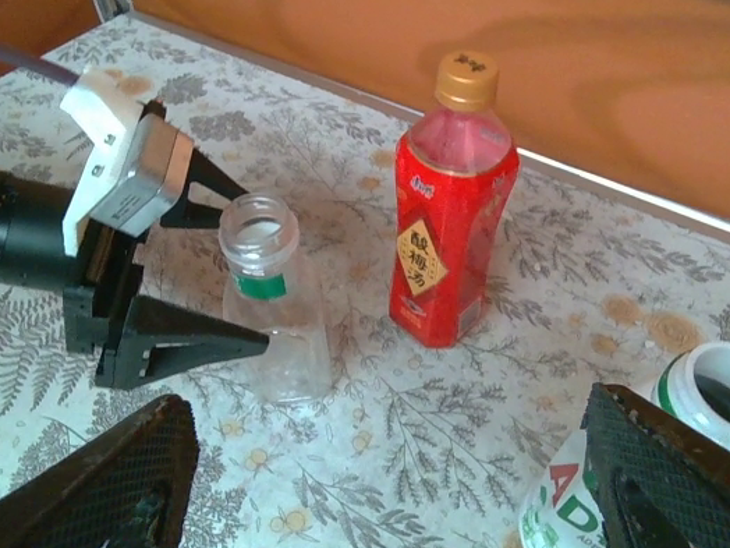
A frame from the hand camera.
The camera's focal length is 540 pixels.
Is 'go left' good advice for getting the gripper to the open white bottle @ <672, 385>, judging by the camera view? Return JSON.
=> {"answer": "no"}
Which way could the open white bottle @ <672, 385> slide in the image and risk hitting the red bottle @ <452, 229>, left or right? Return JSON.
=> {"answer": "left"}
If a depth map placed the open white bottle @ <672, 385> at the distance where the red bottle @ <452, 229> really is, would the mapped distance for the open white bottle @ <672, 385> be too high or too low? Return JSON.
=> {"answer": "too high"}
